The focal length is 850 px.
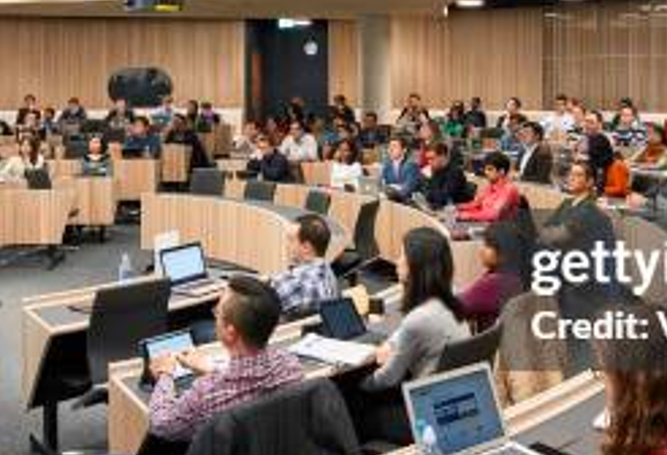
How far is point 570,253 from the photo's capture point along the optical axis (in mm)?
6631

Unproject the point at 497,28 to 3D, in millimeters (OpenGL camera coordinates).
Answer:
(3882, 4718, -19532)

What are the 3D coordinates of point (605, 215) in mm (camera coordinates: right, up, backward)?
(2195, 117, -6856)

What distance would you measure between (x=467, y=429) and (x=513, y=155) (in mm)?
10004

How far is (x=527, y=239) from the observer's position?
6.21 meters

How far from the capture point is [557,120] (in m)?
14.5

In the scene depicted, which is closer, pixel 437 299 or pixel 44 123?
pixel 437 299

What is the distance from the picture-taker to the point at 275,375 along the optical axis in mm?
3127

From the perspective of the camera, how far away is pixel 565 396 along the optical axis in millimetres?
3437

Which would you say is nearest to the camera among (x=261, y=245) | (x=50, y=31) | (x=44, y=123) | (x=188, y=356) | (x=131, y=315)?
(x=188, y=356)

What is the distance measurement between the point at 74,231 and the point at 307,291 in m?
7.01

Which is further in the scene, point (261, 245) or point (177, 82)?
point (177, 82)

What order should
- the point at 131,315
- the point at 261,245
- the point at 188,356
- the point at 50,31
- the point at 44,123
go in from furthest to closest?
the point at 50,31
the point at 44,123
the point at 261,245
the point at 131,315
the point at 188,356

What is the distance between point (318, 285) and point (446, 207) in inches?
158

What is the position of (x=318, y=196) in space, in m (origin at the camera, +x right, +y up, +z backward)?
(-0.15, 0.34, -8.69)

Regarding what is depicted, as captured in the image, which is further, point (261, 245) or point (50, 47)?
point (50, 47)

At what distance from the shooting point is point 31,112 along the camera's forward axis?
45.8 feet

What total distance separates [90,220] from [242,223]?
3.15m

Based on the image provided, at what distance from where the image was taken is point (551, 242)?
6909 mm

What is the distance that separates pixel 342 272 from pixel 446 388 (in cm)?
477

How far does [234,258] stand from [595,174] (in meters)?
3.92

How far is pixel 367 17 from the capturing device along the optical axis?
16.2 meters

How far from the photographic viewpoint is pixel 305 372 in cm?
351
